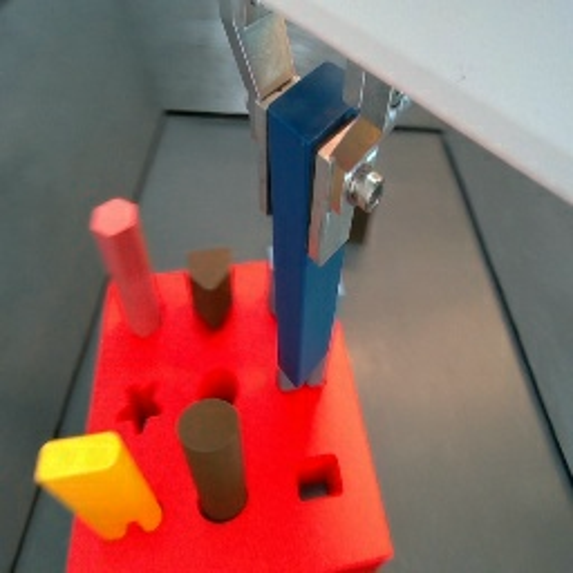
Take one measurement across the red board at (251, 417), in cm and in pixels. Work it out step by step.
True size ≈ 22.8 cm
Edge pixels: (90, 417), (359, 417)
Size in pixels = 359 - 90 = 269 px
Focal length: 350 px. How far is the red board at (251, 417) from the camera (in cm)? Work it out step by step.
Distance = focal length * true size / size in pixels = 350 * 22.8 / 269 = 29.7 cm
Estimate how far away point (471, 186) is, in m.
0.534
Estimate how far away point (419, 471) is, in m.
0.333
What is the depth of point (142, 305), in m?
0.309
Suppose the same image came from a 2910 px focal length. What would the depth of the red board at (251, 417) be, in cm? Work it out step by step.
Distance = focal length * true size / size in pixels = 2910 * 22.8 / 269 = 246.6 cm
